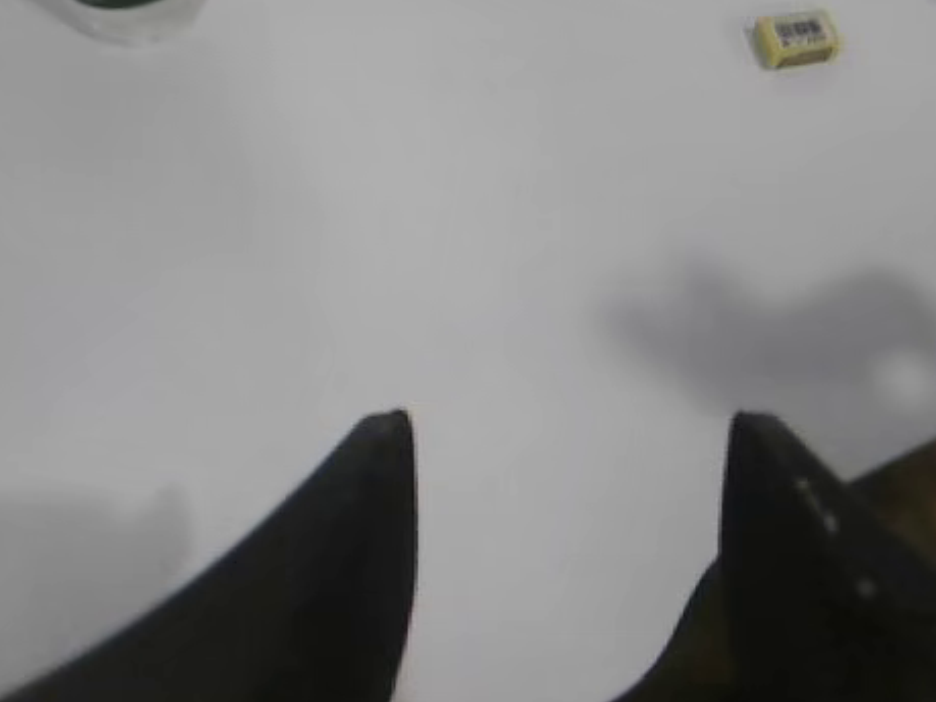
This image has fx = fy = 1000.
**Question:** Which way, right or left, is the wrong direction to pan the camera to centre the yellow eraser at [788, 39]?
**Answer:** left

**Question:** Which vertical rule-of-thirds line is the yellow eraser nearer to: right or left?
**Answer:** right

